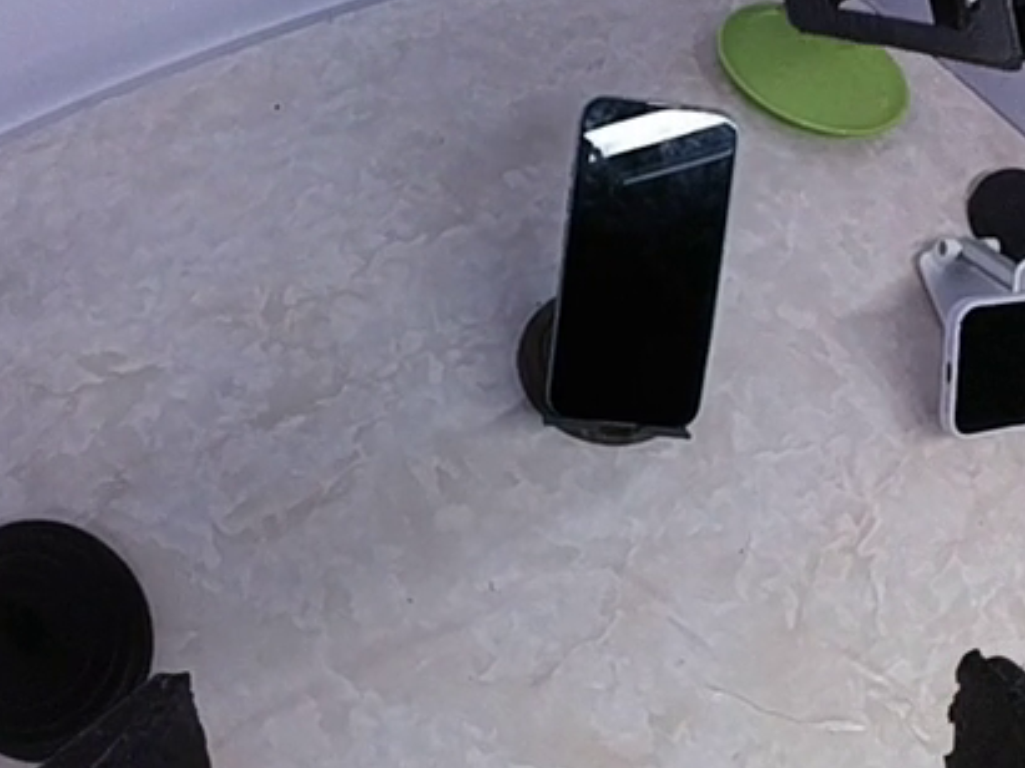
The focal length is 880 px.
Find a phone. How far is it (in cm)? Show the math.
Pixel: (652, 183)
Edge pixels: (621, 423), (662, 106)
Size in the image = sqrt((662 - 621)^2 + (423 - 106)^2) = 320 px
True size: about 14.3 cm
Distance from the camera = focal length * true size / size in the image = 880 * 14.3 / 320 = 39.3 cm
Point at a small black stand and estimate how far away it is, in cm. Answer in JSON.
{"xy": [1018, 208], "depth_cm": 57.1}
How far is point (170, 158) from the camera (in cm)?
50.5
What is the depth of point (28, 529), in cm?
34.3
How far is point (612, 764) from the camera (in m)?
0.338
